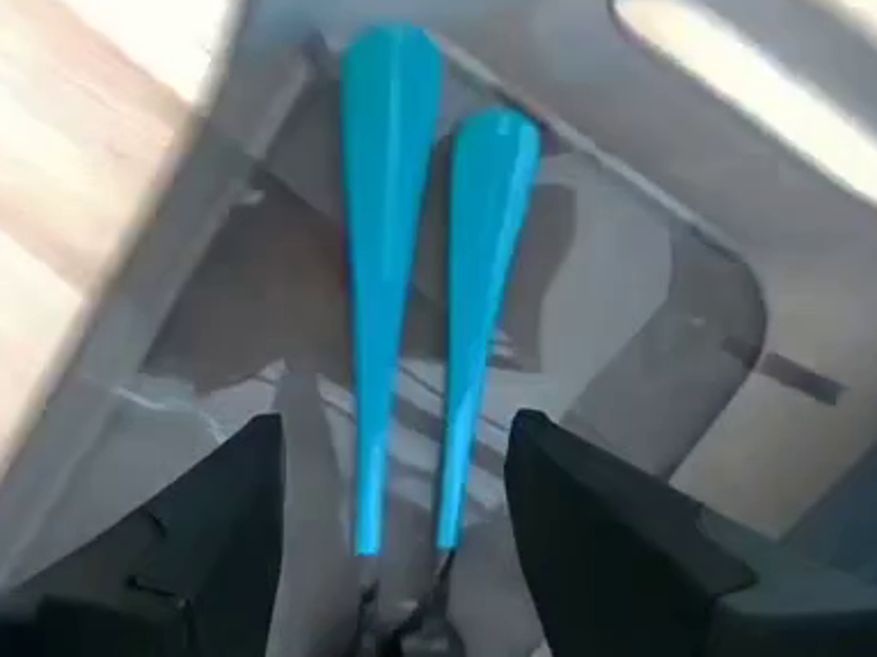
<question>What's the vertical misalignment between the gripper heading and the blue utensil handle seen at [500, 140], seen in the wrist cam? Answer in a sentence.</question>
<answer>In the gripper frame, the vertical correction needed to align with the blue utensil handle seen at [500, 140] is 1.4 inches up.</answer>
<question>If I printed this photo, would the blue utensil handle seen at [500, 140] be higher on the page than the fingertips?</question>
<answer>Yes.</answer>
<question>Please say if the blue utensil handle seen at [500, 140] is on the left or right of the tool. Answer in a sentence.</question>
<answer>To reach the blue utensil handle seen at [500, 140], the hand has to go right.</answer>
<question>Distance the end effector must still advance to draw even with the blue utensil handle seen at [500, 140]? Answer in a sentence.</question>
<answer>The approach-axis offset between the TCP and the blue utensil handle seen at [500, 140] is 2.4 inches.</answer>
